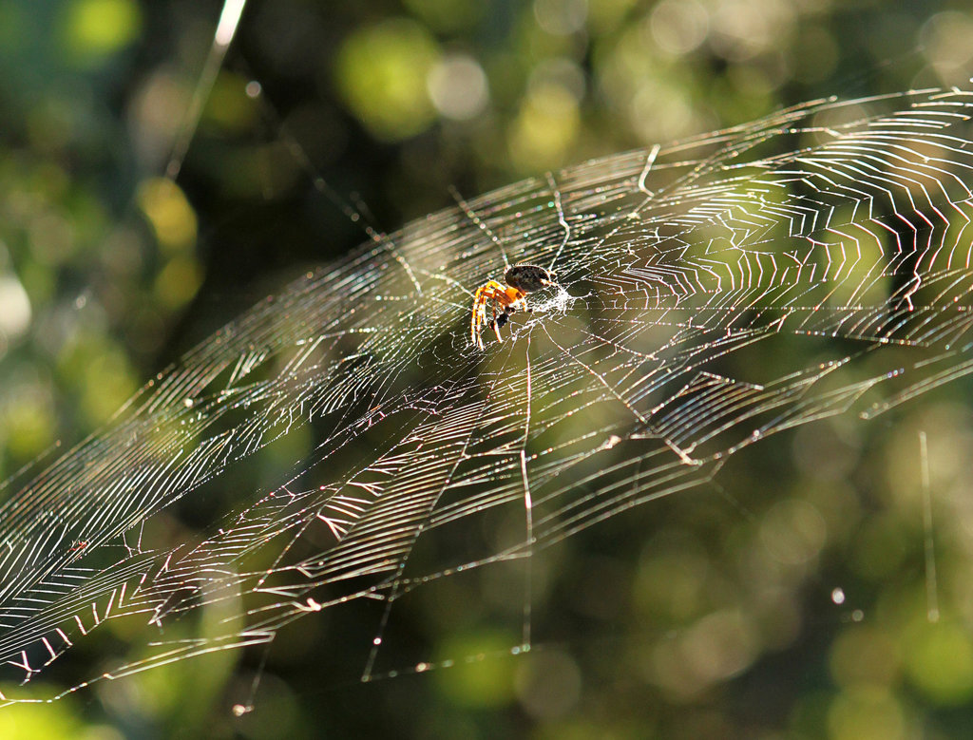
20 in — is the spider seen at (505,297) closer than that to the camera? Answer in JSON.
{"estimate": true}
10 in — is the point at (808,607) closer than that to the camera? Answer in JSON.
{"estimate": true}
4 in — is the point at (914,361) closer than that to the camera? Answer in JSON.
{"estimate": false}
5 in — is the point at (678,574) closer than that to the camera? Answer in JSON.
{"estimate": false}
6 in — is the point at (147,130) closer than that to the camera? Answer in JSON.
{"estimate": false}
